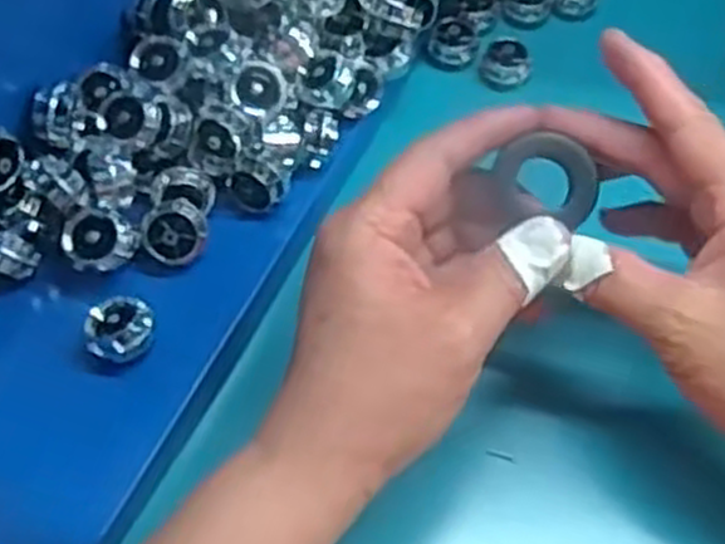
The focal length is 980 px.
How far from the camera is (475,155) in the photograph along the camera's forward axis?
1.107 feet

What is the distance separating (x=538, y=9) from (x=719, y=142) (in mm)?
200

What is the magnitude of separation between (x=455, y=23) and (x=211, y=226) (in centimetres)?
16.6

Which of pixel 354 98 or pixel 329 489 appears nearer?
pixel 329 489

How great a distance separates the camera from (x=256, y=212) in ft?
1.35

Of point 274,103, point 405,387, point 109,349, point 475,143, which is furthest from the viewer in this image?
point 274,103

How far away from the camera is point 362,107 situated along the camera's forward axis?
16.84 inches

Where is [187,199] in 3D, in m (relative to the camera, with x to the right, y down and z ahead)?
(-0.069, -0.030, 0.403)

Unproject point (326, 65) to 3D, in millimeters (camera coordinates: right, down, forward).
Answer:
(-14, -87, 411)

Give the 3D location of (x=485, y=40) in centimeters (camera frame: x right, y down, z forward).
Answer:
(6.2, -11.6, 47.9)

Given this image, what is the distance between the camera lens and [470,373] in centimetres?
30.7

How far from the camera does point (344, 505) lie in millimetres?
307

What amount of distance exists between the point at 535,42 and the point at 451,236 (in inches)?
6.75

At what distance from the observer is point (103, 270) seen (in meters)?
0.39

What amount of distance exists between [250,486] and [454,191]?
12.2 centimetres

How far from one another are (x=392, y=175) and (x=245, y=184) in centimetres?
9.4

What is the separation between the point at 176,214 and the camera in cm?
39.1

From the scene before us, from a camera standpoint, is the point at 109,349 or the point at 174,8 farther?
the point at 174,8

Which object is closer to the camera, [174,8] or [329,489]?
[329,489]

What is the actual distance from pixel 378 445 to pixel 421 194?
8.3 centimetres

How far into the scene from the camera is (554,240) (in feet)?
1.06

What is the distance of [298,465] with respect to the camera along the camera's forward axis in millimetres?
303

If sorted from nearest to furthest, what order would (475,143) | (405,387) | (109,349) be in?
(405,387) → (475,143) → (109,349)
